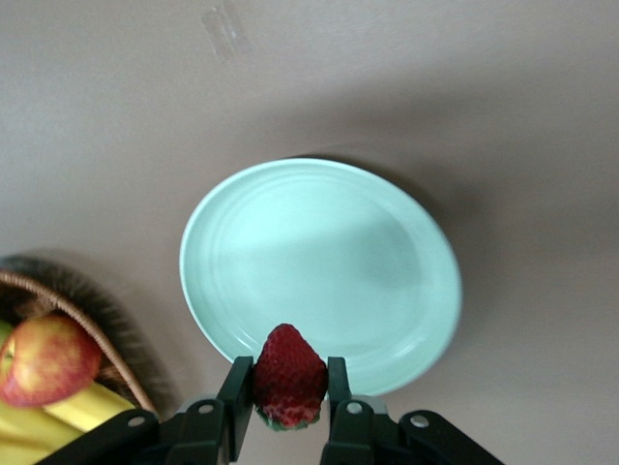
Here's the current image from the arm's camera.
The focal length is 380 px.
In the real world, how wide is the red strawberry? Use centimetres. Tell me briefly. Probably around 2.9cm.
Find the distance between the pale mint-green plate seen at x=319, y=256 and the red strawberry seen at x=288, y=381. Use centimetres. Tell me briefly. Roughly 13.7cm in a straight line.
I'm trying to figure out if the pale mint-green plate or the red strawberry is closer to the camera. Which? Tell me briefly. The red strawberry, it seems.
